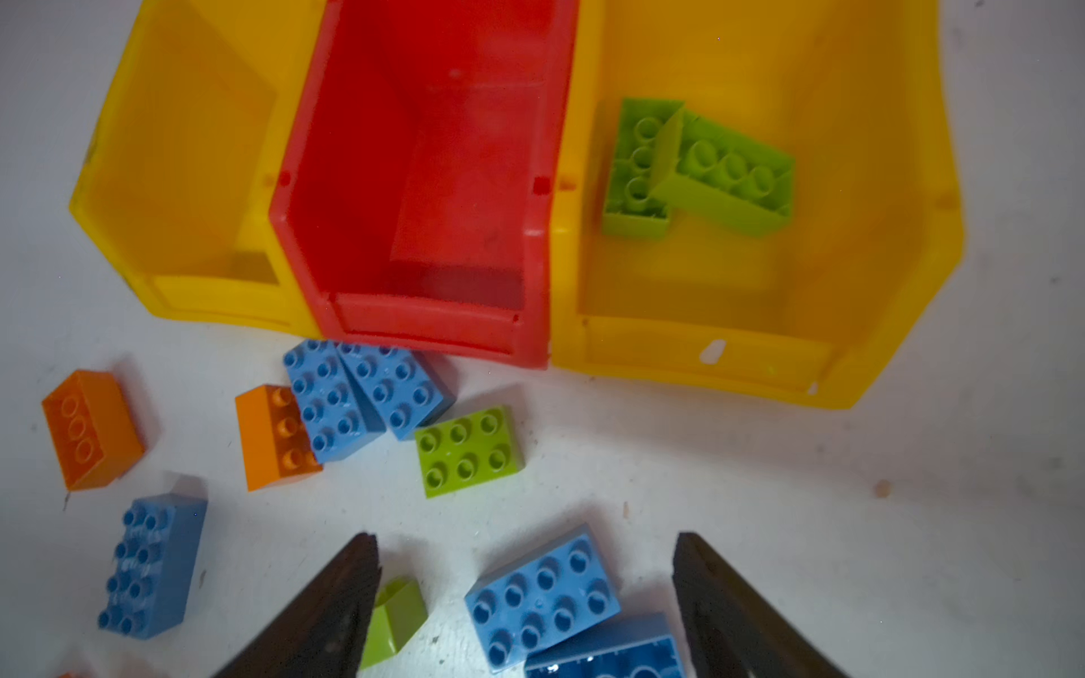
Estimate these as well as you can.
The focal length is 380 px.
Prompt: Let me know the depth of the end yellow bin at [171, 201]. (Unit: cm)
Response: 23.8 cm.

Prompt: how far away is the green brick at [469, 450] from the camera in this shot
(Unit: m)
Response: 0.189 m.

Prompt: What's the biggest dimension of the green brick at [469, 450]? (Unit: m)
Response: 0.050 m.

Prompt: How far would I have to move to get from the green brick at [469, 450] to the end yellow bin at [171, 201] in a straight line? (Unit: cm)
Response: 24.0 cm.

